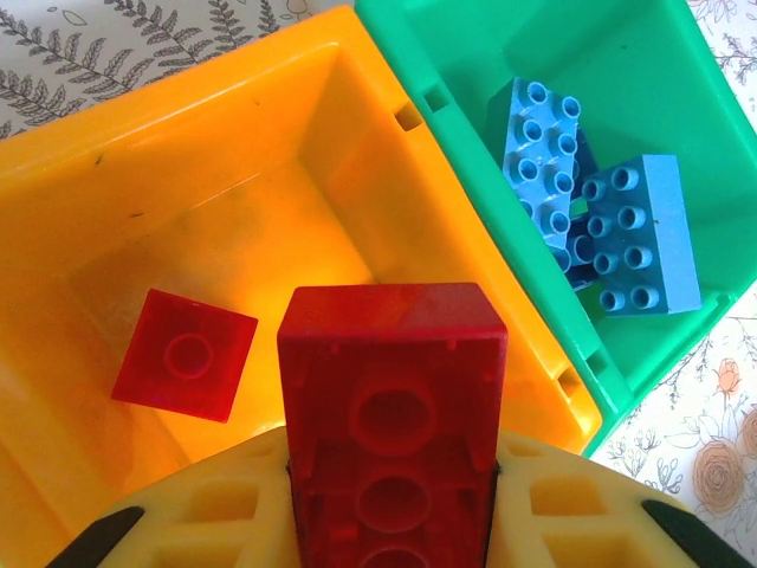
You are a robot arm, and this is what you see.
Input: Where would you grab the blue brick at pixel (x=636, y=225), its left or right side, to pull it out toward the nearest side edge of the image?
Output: right
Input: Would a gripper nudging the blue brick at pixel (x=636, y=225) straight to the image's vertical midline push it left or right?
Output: left
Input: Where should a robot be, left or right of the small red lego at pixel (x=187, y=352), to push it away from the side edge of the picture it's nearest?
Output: left
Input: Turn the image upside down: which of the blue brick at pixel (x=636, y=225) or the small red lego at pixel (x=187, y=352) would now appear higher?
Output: the small red lego
